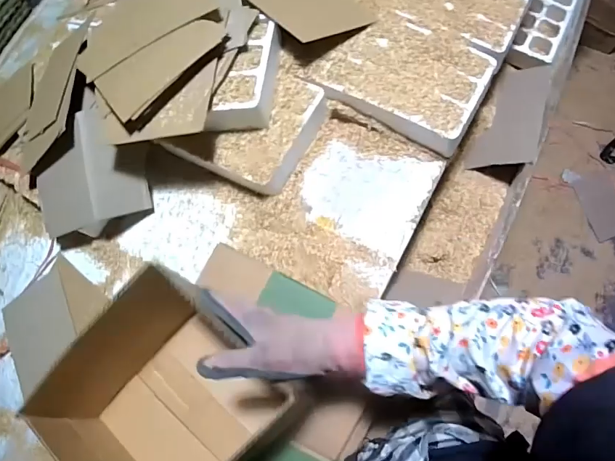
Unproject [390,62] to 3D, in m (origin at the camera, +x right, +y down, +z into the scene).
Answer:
(0.123, -0.268, 0.660)

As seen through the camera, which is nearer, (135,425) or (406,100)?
(135,425)

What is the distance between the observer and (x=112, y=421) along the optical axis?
524mm

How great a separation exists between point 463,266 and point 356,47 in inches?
16.52

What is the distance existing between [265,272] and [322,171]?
0.216 meters

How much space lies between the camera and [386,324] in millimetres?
338

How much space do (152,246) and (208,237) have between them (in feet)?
0.328

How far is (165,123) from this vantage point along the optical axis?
1.918ft

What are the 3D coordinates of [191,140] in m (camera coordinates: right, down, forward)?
(-0.181, -0.144, 0.676)

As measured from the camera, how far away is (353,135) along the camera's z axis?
0.703m

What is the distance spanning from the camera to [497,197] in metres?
0.773

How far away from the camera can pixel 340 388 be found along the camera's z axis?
19.94 inches

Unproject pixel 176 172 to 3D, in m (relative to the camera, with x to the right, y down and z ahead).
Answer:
(-0.221, -0.102, 0.732)

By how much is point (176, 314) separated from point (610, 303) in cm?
137.7

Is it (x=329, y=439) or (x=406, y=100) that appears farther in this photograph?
(x=406, y=100)

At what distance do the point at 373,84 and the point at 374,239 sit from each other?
23.9 centimetres

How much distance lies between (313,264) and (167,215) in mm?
267

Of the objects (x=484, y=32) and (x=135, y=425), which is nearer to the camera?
(x=135, y=425)

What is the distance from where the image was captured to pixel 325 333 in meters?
0.348

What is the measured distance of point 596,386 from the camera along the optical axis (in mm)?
214

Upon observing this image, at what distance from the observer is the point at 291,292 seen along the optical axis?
0.568 metres
